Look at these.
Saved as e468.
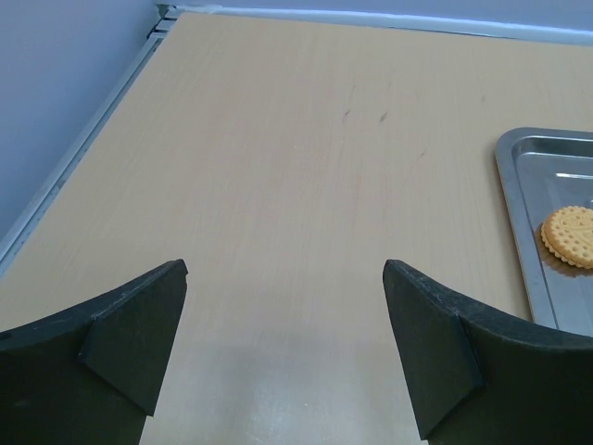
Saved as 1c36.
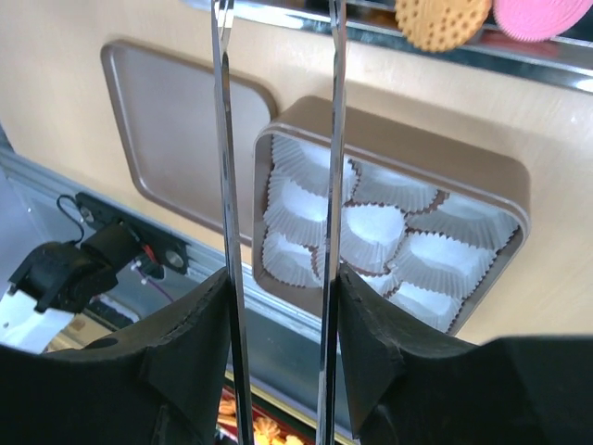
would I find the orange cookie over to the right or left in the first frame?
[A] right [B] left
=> [A]
